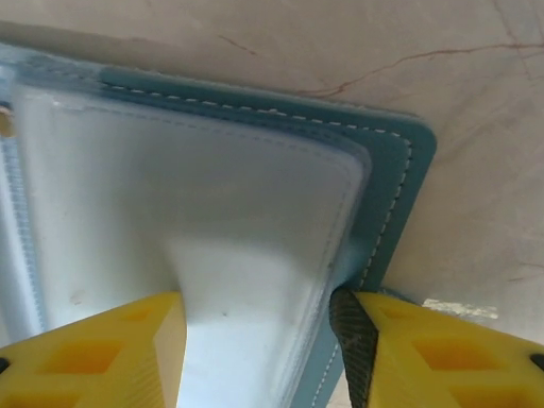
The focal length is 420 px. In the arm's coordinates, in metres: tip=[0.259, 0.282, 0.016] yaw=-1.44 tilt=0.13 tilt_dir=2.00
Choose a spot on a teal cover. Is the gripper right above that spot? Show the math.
Teal cover: pixel (391, 186)
Going straight down, the gripper lands at: (266, 306)
Error right in the image ~ 0.024 m
Error up in the image ~ 0.033 m
Image right, in the arm's axes = (cos(yaw), sin(yaw)) = (cos(-1.44), sin(-1.44)) = (0.130, -0.991)
Image up, in the arm's axes = (-sin(yaw), cos(yaw)) = (0.991, 0.130)
Move = error right * image right + error up * image up = 0.024 * (0.130, -0.991) + 0.033 * (0.991, 0.130) = (0.036, -0.019) m
Target = tip + move = (0.259, 0.282) + (0.036, -0.019) = (0.295, 0.263) m
Length of the move = sqrt(0.036**2 + (-0.019)**2) = 0.041 m
Lined up (within 0.02 m)? 0.041 >= 0.02, so no
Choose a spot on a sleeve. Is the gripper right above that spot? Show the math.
Sleeve: pixel (232, 218)
Going straight down, the gripper lands at: (266, 306)
Error right in the image ~ -0.007 m
Error up in the image ~ 0.025 m
Image right, in the arm's axes = (cos(yaw), sin(yaw)) = (cos(-1.44), sin(-1.44)) = (0.130, -0.991)
Image up, in the arm's axes = (-sin(yaw), cos(yaw)) = (0.991, 0.130)
Move = error right * image right + error up * image up = -0.007 * (0.130, -0.991) + 0.025 * (0.991, 0.130) = (0.024, 0.010) m
Target = tip + move = (0.259, 0.282) + (0.024, 0.010) = (0.283, 0.292) m
Length of the move = sqrt(0.024**2 + 0.010**2) = 0.026 m
Lined up (within 0.02 m)? 0.026 >= 0.02, so no
